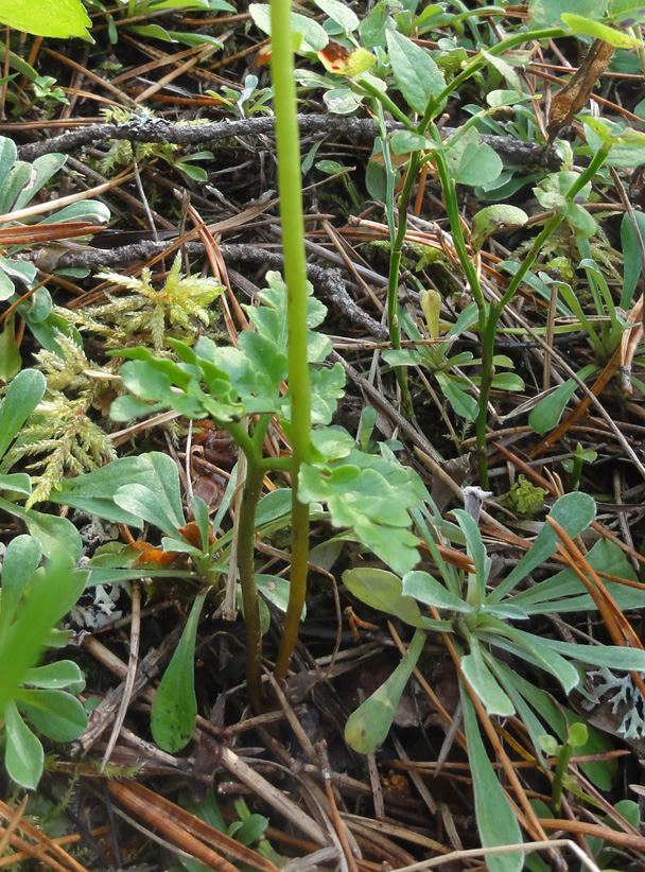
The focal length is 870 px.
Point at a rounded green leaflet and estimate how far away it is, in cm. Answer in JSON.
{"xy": [53, 713], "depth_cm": 12.4}
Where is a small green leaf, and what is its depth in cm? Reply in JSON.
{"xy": [177, 691], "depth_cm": 13.1}
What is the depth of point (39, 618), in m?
0.078
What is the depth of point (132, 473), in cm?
14.9
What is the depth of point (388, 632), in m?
0.148
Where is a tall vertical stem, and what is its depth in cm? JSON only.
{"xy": [250, 579], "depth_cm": 12.4}
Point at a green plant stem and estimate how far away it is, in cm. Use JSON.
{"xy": [506, 299], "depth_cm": 14.5}
